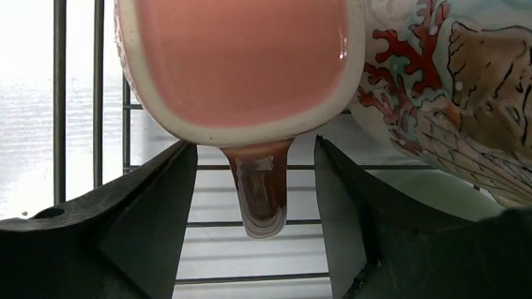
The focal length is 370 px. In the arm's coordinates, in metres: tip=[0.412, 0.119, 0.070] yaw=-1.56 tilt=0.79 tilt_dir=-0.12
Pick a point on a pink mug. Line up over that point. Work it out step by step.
Pink mug: pixel (242, 21)
Spot straight below the gripper: (254, 147)
Error right in the image ≈ -0.007 m
Error up in the image ≈ 0.043 m
Image right, in the arm's axes = (cos(yaw), sin(yaw)) = (cos(-1.56), sin(-1.56)) = (0.011, -1.000)
Image up, in the arm's axes = (-sin(yaw), cos(yaw)) = (1.000, 0.011)
Move = error right × image right + error up × image up = -0.007 × (0.011, -1.000) + 0.043 × (1.000, 0.011) = (0.043, 0.007) m
New position = tip + move = (0.412, 0.119) + (0.043, 0.007) = (0.455, 0.126) m
Distance to move = √(0.043² + 0.007²) = 0.044 m
Lined up already (within 0.02 m)? 0.044 ≥ 0.02, so no
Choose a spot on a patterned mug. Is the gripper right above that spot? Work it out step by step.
Patterned mug: pixel (457, 75)
Spot straight below the gripper: (254, 147)
Error right in the image ≈ 0.052 m
Error up in the image ≈ 0.030 m
Image right, in the arm's axes = (cos(yaw), sin(yaw)) = (cos(-1.56), sin(-1.56)) = (0.011, -1.000)
Image up, in the arm's axes = (-sin(yaw), cos(yaw)) = (1.000, 0.011)
Move = error right × image right + error up × image up = 0.052 × (0.011, -1.000) + 0.030 × (1.000, 0.011) = (0.031, -0.052) m
New position = tip + move = (0.412, 0.119) + (0.031, -0.052) = (0.443, 0.067) m
Distance to move = √(0.031² + (-0.052)²) = 0.061 m
Lined up (within 0.02 m)? 0.061 ≥ 0.02, so no
